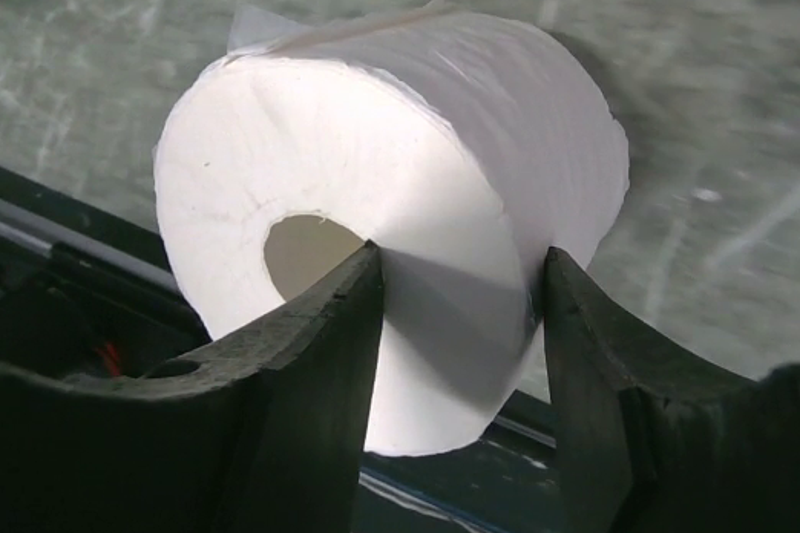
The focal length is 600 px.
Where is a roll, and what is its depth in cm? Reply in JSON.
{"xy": [439, 134], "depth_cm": 11.9}
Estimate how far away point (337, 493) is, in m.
0.103
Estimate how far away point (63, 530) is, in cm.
4.2
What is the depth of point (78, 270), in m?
0.377
